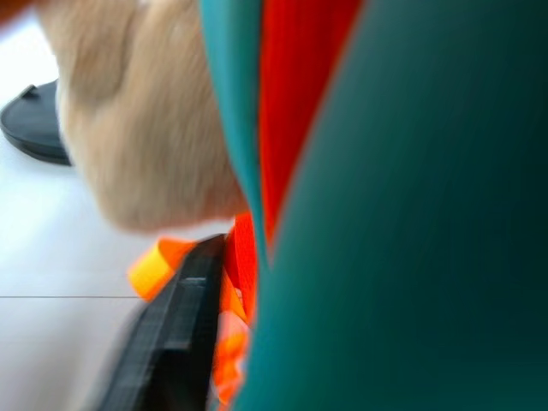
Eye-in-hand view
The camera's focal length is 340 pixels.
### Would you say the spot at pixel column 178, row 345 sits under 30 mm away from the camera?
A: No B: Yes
A

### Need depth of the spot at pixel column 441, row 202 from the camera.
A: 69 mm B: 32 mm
A

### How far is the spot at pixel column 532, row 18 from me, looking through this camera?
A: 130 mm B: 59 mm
B

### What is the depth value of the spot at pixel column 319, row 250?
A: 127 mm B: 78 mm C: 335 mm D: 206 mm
B

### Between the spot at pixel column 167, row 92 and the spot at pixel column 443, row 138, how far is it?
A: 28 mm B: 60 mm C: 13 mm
B

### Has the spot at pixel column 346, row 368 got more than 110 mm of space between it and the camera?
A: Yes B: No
B

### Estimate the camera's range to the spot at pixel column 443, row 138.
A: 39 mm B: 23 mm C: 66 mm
C

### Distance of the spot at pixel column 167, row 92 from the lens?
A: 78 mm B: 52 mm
A

